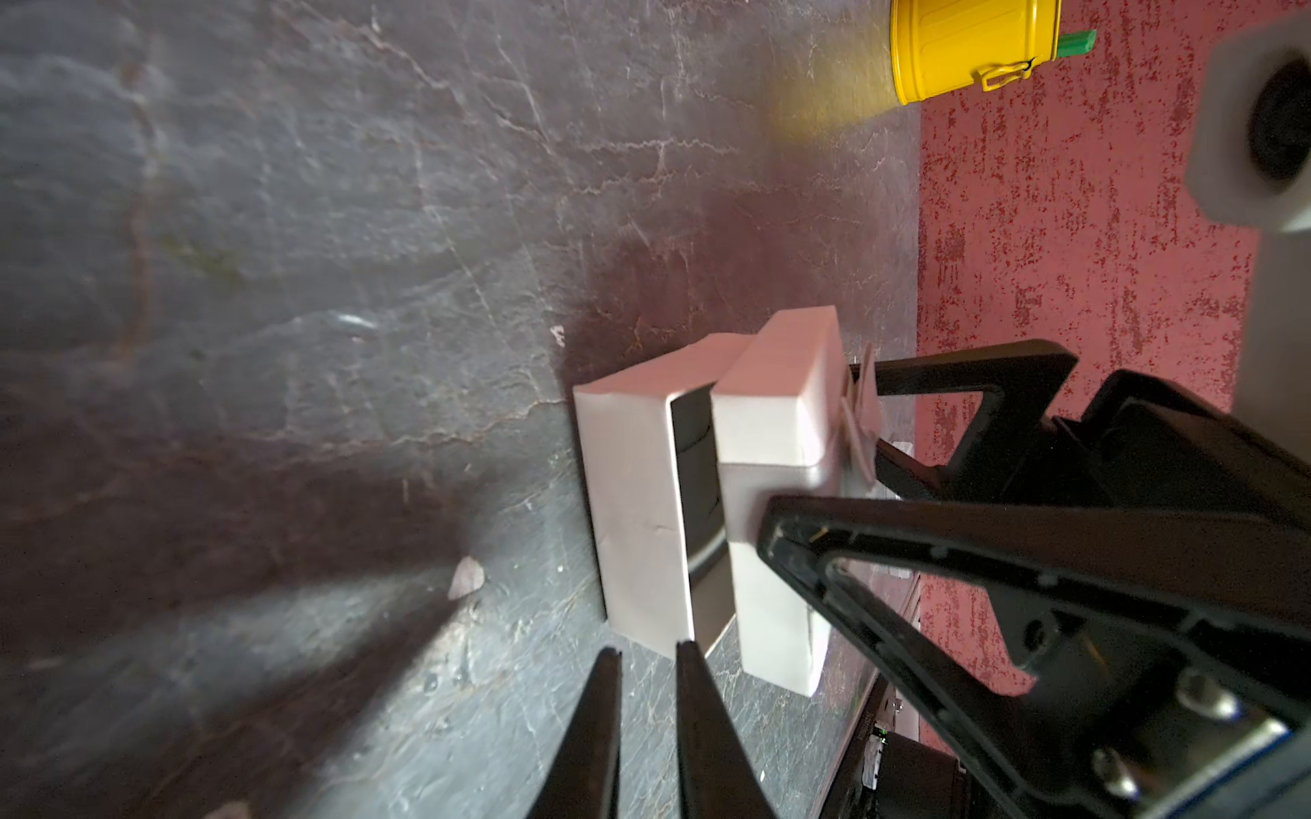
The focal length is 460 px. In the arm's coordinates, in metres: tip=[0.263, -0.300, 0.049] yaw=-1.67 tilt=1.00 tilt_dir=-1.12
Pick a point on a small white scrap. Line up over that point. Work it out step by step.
Small white scrap: at (466, 581)
Spot straight below the gripper: (532, 615)
Error right in the image ≈ -0.018 m
Error up in the image ≈ 0.013 m
Image right, in the arm's axes = (cos(yaw), sin(yaw)) = (cos(-1.67), sin(-1.67)) = (-0.099, -0.995)
Image up, in the arm's axes = (-sin(yaw), cos(yaw)) = (0.995, -0.099)
Move = error right × image right + error up × image up = -0.018 × (-0.099, -0.995) + 0.013 × (0.995, -0.099) = (0.015, 0.017) m
New position = tip + move = (0.263, -0.300) + (0.015, 0.017) = (0.278, -0.283) m
Length of the move = √(0.015² + 0.017²) = 0.023 m
Lined up already (within 0.02 m)? 0.023 ≥ 0.02, so no
